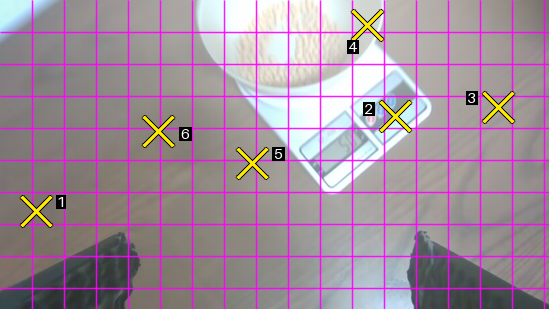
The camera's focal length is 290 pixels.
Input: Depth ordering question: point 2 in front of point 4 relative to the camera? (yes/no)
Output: No
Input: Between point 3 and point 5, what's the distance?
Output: 29.2 cm
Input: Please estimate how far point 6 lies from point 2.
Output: 27.8 cm
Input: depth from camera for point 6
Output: 35.9 cm
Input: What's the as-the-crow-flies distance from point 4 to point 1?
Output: 42.5 cm
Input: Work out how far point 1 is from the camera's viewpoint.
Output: 34.9 cm
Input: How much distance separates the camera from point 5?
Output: 34.1 cm
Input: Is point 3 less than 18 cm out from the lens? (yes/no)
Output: No
